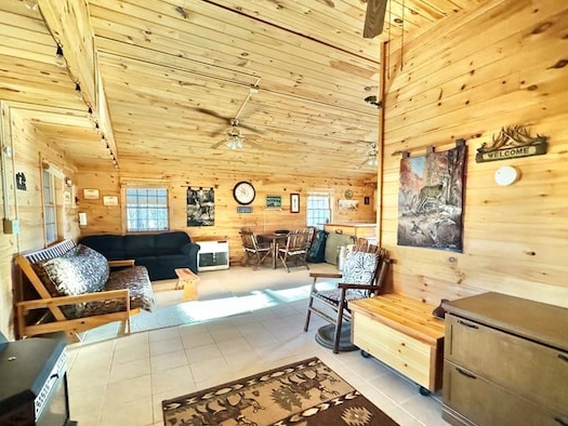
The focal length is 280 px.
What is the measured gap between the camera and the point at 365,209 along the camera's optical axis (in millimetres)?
8442

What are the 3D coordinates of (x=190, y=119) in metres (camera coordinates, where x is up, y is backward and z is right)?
(1.45, -4.51, -1.45)

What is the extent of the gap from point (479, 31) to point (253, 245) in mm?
4948

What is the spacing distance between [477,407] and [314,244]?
538 cm

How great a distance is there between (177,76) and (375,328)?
344 centimetres

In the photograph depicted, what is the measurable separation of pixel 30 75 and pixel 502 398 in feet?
10.9

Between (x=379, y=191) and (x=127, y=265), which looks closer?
(x=379, y=191)

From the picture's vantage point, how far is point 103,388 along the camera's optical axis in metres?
1.97

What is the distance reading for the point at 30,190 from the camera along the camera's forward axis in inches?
114

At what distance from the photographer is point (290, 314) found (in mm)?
3411

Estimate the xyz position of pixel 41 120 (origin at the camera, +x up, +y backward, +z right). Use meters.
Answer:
(0.89, -2.83, -2.37)

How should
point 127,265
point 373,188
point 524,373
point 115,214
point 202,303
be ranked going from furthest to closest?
1. point 373,188
2. point 115,214
3. point 127,265
4. point 202,303
5. point 524,373

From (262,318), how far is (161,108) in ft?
10.7

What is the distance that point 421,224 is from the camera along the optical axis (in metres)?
2.39

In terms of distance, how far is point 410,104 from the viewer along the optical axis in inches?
101

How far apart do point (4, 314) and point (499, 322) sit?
354 cm

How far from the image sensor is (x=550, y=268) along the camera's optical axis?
163 cm

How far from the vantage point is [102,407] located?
5.86 feet

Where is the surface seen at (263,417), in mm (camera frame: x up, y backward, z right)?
(-1297, -1682, -128)

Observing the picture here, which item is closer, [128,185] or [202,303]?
[202,303]

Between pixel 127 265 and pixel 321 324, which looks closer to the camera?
pixel 321 324

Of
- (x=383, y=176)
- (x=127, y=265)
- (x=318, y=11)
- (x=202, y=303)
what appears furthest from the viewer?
(x=127, y=265)

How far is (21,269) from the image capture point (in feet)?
8.43
